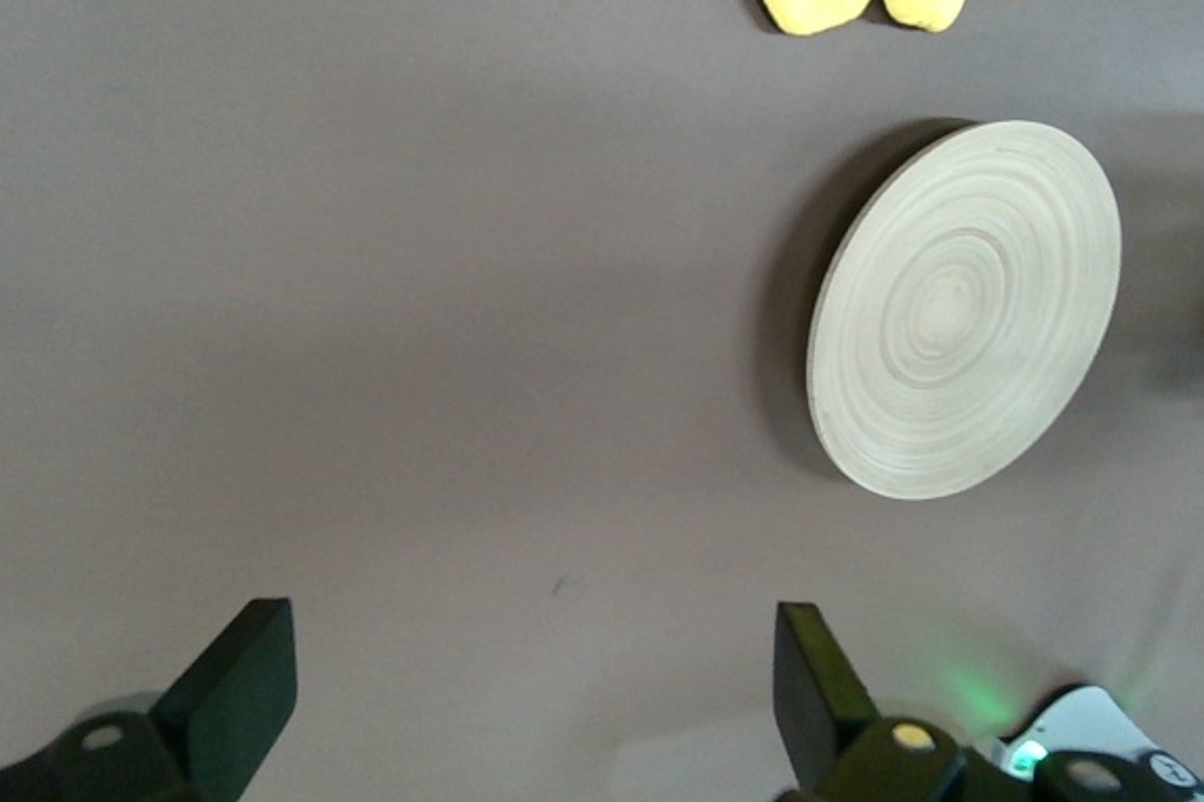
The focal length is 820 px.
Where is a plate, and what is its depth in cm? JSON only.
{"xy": [969, 289], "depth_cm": 63.9}
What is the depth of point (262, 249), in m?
0.449
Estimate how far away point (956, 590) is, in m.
0.793
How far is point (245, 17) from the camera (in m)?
0.407
